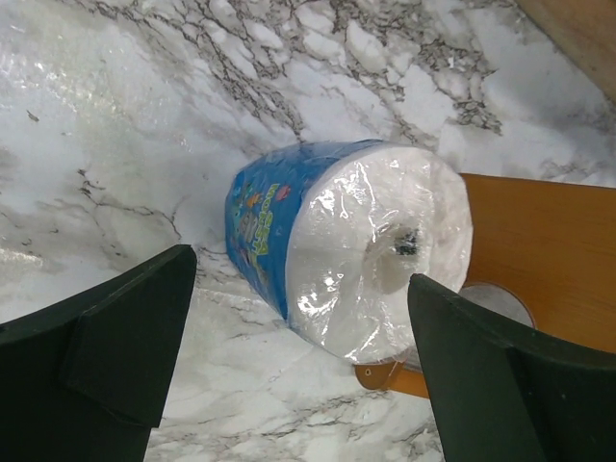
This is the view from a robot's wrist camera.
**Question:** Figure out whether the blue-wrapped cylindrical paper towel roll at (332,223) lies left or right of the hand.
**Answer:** right

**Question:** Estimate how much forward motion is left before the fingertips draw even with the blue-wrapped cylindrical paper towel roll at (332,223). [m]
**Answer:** roughly 0.024 meters

